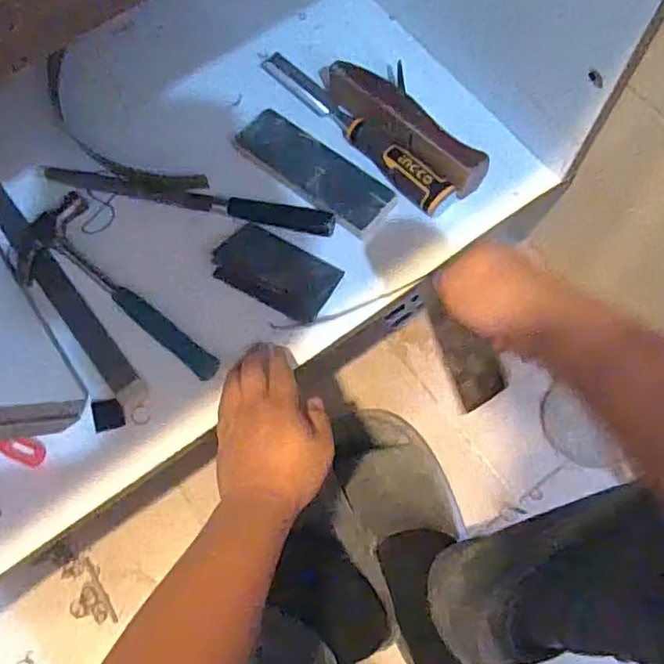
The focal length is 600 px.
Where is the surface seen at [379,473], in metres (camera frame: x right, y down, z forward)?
(0.049, 0.147, 0.623)

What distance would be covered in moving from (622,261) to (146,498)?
58.0 cm

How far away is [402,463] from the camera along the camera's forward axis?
633 millimetres

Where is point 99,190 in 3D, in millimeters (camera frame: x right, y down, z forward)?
(-248, -150, 636)

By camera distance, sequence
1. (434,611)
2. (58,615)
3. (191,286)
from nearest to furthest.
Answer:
(434,611) → (191,286) → (58,615)

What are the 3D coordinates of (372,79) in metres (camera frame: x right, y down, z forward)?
(0.042, -0.264, 0.624)

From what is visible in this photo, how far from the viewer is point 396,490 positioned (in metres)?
0.61

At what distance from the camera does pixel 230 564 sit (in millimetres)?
394

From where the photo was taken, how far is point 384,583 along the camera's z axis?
0.59m

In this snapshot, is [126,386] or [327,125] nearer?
[126,386]

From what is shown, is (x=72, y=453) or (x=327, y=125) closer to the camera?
(x=72, y=453)

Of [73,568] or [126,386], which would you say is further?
[73,568]

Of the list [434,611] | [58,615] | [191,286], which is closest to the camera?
[434,611]

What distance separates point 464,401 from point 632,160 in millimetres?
300

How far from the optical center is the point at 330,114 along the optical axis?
65.4cm

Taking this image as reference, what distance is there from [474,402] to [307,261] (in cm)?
24.5

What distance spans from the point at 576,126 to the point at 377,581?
1.589 ft

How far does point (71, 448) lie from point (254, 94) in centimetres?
42.4

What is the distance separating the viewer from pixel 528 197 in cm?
62.9

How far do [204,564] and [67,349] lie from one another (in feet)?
0.93

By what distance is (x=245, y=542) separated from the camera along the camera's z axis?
0.41 metres

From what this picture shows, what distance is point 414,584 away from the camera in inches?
23.23

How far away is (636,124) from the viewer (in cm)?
52.5
